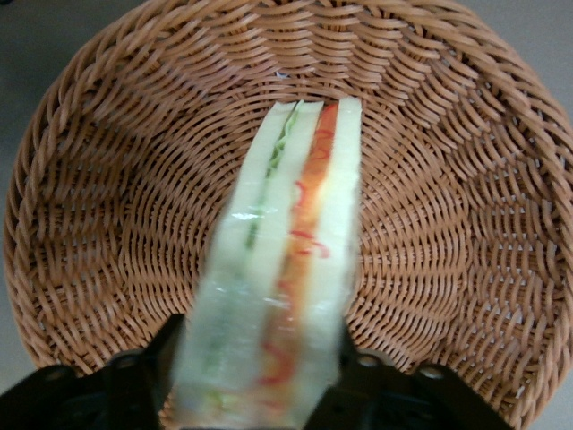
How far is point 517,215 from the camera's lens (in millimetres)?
183

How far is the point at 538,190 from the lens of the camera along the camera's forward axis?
0.171 m

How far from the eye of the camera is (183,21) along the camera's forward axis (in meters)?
0.156

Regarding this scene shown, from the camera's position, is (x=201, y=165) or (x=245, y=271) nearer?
(x=245, y=271)

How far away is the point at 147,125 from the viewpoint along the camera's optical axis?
19.6cm

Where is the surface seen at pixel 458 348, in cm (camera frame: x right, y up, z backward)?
(10.5, -7.9, -21.4)

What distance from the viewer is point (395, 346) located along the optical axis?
225mm

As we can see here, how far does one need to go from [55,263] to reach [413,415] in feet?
0.634

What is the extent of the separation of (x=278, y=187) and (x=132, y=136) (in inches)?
3.96

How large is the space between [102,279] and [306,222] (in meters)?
0.150

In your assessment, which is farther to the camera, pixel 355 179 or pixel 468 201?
pixel 468 201

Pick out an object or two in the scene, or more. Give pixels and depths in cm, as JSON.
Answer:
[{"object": "basket", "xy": [107, 179], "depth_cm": 20.2}, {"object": "sandwich", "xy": [279, 269], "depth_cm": 13.5}]

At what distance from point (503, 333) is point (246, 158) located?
0.172 metres

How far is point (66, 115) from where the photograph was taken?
0.159m

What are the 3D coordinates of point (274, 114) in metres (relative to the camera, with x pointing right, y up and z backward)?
(-0.008, 0.058, -0.191)

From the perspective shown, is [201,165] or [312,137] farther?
[201,165]

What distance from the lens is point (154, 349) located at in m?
0.115

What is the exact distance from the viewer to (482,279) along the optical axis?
0.678 ft
